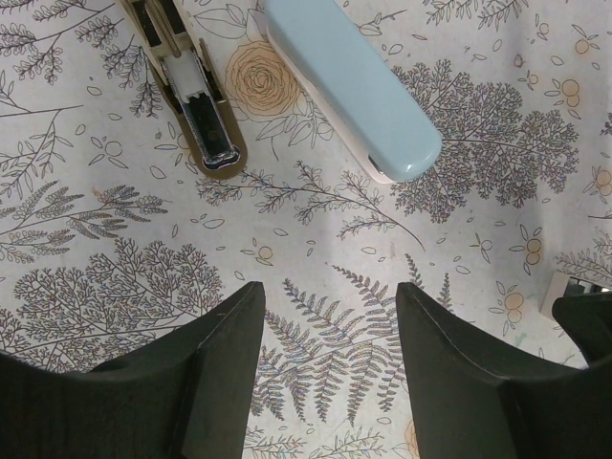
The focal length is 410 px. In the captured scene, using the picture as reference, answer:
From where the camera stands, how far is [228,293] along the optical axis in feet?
0.77

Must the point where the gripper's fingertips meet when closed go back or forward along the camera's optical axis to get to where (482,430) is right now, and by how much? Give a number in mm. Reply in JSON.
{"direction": "back", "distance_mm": 86}

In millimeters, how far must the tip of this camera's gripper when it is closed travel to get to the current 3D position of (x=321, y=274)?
87

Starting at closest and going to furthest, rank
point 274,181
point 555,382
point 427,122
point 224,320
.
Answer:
1. point 555,382
2. point 224,320
3. point 427,122
4. point 274,181

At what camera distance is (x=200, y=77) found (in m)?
0.20

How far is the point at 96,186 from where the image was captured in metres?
0.22

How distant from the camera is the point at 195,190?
22.4cm

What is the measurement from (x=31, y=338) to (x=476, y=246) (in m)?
0.25

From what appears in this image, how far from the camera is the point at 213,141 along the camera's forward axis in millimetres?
203

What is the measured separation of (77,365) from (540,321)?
0.904 ft

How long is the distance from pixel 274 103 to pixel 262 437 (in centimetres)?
19.3

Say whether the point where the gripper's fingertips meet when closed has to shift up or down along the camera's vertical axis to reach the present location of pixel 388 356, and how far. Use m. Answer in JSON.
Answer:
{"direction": "down", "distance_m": 0.057}

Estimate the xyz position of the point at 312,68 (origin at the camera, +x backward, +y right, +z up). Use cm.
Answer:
(-17.8, 0.3, 6.9)

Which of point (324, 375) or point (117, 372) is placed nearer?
point (117, 372)

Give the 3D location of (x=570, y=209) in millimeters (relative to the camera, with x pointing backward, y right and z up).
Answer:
(-241, 164, 12)

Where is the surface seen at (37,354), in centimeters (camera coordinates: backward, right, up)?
(-23.0, -14.4, -6.7)

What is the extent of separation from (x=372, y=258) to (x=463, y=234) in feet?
0.19

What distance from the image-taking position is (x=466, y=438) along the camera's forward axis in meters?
0.07

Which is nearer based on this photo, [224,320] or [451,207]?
[224,320]

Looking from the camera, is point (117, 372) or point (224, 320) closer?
point (117, 372)

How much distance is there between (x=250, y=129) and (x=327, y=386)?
6.12 inches

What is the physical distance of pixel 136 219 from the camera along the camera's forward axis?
22.4cm

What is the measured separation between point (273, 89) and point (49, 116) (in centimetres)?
11.2

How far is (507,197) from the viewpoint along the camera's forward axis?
237 millimetres

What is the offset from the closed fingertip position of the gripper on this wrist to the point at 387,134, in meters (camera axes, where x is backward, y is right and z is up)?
(-0.026, 0.025, 0.061)

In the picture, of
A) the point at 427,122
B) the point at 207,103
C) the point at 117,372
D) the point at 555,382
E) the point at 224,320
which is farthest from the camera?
the point at 207,103

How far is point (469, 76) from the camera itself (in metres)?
0.23
